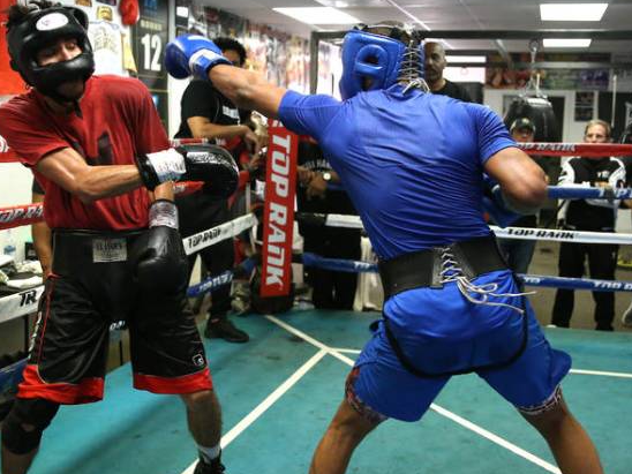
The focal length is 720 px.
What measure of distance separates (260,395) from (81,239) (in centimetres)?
149

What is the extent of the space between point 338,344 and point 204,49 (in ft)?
7.56

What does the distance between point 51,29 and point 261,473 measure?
1.63 m

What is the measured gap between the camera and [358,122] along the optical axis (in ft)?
5.92

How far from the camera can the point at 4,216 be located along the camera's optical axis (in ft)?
8.04

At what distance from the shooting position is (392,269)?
178 cm

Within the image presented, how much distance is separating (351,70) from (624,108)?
13.3 meters

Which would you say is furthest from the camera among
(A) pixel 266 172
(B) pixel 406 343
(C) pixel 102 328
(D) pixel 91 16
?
(D) pixel 91 16

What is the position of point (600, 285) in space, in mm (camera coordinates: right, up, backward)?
(1686, -289, -4237)

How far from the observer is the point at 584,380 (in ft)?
11.7

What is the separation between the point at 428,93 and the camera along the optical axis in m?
1.88

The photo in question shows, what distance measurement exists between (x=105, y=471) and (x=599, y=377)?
2.44 m

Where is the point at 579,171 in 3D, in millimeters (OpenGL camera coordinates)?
(2002, 498, -5446)

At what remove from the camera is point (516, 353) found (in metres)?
1.73

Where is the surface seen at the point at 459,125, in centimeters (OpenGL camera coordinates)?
(35, 27, -175)

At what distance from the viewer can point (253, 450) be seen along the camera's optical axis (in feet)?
9.00

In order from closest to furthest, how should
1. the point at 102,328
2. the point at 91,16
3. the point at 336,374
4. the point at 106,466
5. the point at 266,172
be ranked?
the point at 102,328 < the point at 106,466 < the point at 336,374 < the point at 266,172 < the point at 91,16

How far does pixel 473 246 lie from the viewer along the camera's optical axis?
1756 mm

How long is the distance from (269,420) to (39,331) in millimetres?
1254

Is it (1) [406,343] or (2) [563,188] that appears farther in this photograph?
(2) [563,188]

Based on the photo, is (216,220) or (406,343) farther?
(216,220)

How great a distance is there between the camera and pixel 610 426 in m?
3.01

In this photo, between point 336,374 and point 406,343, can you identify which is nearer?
point 406,343
